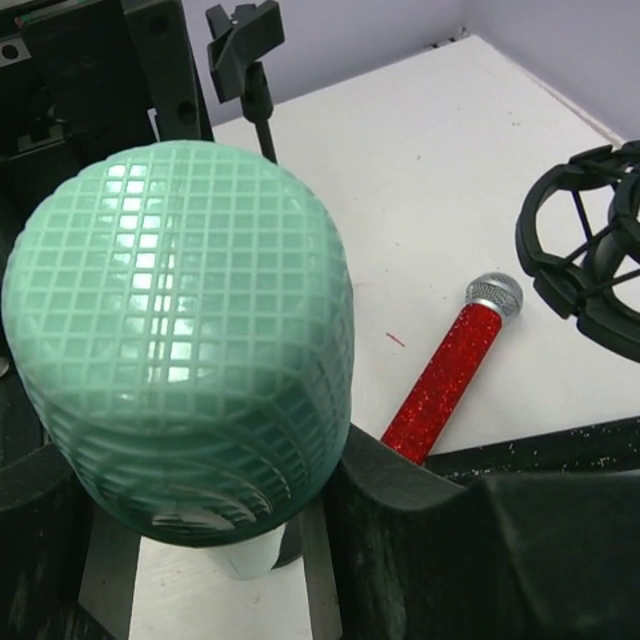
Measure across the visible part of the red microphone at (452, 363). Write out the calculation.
True size ~ 3.8 cm
Edges: (435, 352), (473, 377)
Size in the image = sqrt((473 - 435)**2 + (377 - 352)**2) = 45 px
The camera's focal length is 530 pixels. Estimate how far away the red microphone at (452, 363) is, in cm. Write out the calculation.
Distance = focal length * true size / size in the image = 530 * 3.8 / 45 = 44.8 cm
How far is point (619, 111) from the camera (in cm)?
61.3
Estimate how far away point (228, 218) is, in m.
0.068
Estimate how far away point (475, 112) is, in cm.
70.1
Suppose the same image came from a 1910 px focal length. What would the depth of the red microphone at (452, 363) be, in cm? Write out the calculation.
Distance = focal length * true size / size in the image = 1910 * 3.8 / 45 = 161.3 cm
